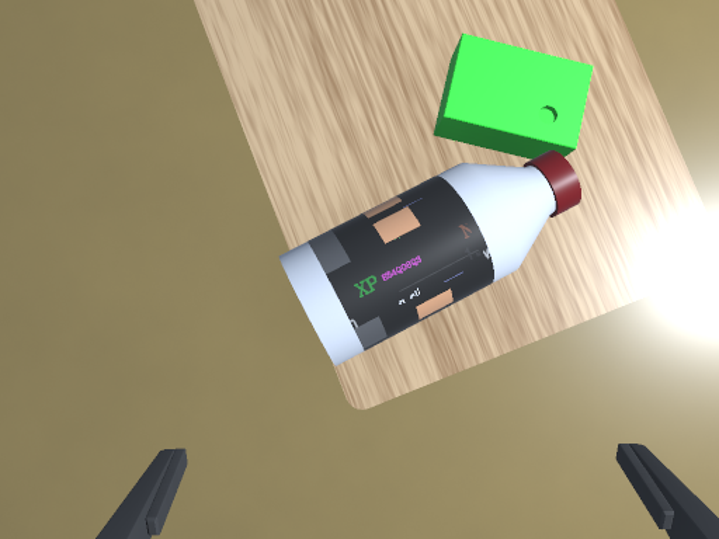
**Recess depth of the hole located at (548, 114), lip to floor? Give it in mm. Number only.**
5

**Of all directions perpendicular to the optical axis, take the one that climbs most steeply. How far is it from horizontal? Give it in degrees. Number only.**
5

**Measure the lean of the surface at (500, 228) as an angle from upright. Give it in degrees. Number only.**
74

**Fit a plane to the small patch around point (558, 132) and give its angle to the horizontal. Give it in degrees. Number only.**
0

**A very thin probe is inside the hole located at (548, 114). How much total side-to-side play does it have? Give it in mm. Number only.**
9

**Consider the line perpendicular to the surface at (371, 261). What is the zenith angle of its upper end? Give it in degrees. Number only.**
10

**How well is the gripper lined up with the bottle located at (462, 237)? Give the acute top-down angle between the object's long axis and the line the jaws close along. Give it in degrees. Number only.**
27

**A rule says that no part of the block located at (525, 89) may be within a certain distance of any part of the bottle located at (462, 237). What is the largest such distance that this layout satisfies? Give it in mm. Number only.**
4

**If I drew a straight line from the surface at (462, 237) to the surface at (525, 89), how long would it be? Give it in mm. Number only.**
91

